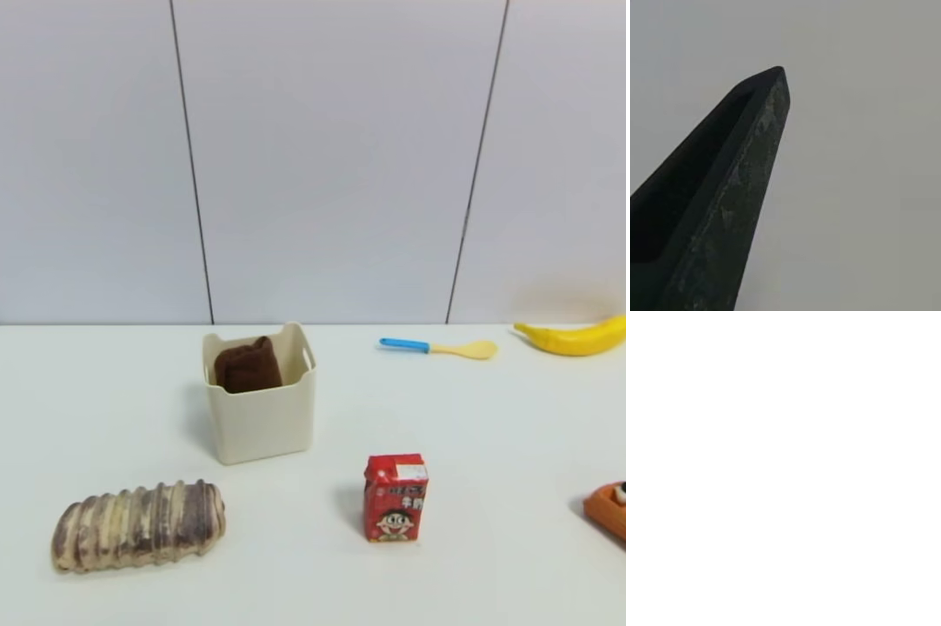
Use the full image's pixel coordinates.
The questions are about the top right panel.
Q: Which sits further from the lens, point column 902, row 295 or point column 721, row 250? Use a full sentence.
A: Of the pair point column 721, row 250 and point column 902, row 295, the one farther out is point column 902, row 295.
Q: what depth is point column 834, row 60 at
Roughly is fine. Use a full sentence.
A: From the look of it, point column 834, row 60 is 328 mm from the camera.
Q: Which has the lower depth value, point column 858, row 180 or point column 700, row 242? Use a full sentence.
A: Of point column 858, row 180 and point column 700, row 242, the shallower in depth is point column 700, row 242.
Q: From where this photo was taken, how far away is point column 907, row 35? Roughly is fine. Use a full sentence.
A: The camera sees point column 907, row 35 at a depth of 323 mm.
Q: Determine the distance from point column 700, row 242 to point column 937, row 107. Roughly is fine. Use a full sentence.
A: Measured point to point, point column 700, row 242 and point column 937, row 107 are 204 mm apart.
